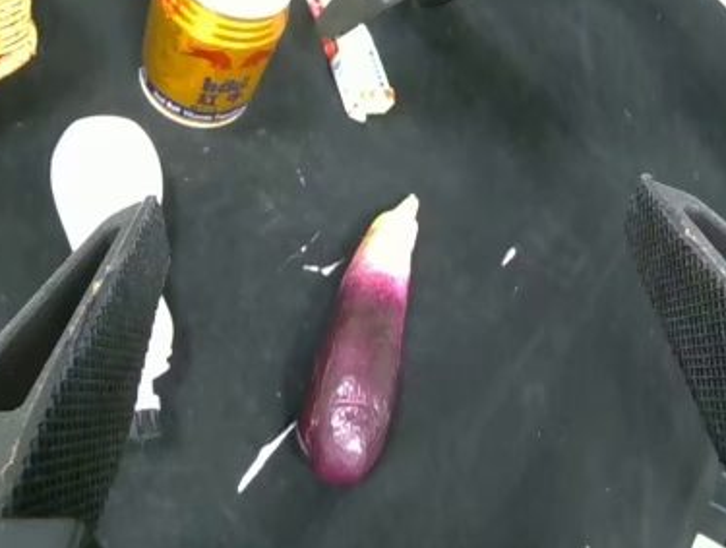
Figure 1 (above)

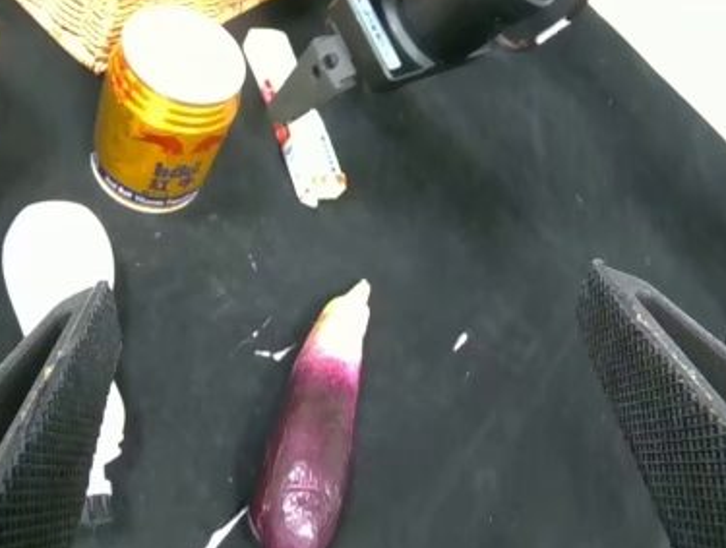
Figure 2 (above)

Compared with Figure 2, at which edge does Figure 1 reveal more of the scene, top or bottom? Bottom
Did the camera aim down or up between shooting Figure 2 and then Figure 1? Down
